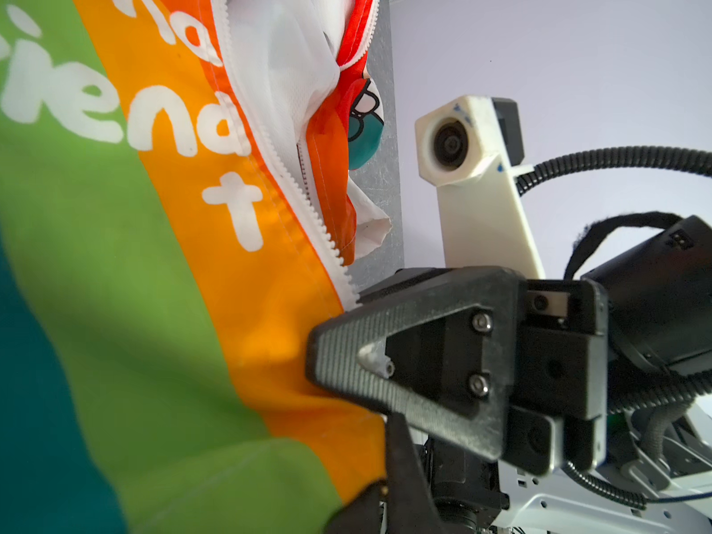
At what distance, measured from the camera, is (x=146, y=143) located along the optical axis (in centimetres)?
9.5

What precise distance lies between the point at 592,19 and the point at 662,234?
603 mm

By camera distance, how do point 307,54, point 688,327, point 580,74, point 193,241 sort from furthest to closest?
point 580,74, point 307,54, point 688,327, point 193,241

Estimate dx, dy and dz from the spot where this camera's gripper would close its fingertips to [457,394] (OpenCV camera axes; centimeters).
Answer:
(3.1, -0.7, 1.1)

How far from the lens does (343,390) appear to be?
82 mm

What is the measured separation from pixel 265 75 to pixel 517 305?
17.3cm

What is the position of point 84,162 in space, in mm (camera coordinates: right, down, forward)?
(-72, -26, 84)

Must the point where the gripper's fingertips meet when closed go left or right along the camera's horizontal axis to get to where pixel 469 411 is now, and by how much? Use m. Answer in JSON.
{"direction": "right", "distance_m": 0.033}

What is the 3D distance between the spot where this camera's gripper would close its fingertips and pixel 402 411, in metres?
0.014

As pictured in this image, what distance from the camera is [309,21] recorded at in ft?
0.650

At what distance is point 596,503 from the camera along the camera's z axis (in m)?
0.280

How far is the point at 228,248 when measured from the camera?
96 mm

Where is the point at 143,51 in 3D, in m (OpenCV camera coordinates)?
(-0.069, -0.065, 0.101)

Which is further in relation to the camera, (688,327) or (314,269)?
(688,327)

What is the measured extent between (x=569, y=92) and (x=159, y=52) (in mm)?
669

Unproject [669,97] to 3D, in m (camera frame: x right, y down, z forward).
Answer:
(0.543, -0.274, 0.475)

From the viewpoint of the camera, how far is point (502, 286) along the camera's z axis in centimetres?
10.3

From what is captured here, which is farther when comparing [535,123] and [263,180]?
[535,123]

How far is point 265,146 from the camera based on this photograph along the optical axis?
0.121 metres

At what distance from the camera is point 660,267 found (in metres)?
0.135

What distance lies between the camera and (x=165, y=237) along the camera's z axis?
8.9cm

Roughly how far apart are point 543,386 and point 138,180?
0.475 ft

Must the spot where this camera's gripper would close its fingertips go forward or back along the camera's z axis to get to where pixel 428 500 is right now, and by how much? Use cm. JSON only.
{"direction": "back", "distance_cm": 3.2}

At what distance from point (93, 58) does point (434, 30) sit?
68.4 cm

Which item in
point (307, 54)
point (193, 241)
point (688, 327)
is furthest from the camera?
point (307, 54)

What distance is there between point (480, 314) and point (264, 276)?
7.3cm

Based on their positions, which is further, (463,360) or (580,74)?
(580,74)
